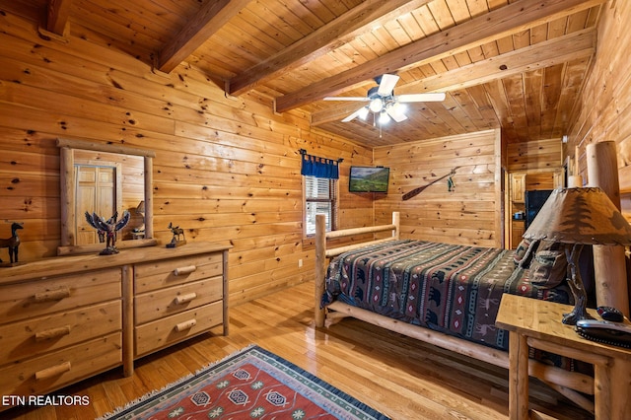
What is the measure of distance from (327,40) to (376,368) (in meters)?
2.65

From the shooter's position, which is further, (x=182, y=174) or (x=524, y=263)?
(x=182, y=174)

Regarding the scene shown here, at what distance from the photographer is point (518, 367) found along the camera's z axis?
1.28 m

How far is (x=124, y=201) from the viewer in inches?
94.4

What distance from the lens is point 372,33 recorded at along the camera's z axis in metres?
2.21

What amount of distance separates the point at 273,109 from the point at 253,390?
3278 mm

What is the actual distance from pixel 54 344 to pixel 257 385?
1.32 meters

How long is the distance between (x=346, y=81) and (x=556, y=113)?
129 inches

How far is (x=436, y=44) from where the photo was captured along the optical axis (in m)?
2.21

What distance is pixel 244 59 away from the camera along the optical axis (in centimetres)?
267

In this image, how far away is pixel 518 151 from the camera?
17.9ft

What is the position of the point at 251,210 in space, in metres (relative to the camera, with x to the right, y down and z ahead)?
(-0.85, 0.01, 3.46)

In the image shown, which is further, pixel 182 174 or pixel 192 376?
pixel 182 174

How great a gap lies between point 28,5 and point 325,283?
328cm

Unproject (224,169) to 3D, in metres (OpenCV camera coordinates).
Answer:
(-1.10, -0.49, 3.14)

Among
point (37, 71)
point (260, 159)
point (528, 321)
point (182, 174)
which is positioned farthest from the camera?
point (260, 159)

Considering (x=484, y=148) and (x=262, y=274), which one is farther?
(x=484, y=148)

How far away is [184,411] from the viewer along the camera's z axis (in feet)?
5.28

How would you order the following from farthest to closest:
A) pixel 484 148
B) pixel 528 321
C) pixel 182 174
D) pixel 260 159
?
pixel 484 148 > pixel 260 159 > pixel 182 174 > pixel 528 321

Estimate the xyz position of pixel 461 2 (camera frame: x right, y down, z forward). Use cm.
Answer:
(105, -149, 186)

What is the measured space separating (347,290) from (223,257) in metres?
1.25

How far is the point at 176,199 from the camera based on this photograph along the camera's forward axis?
9.02 feet

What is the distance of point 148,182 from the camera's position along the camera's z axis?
2.52 metres
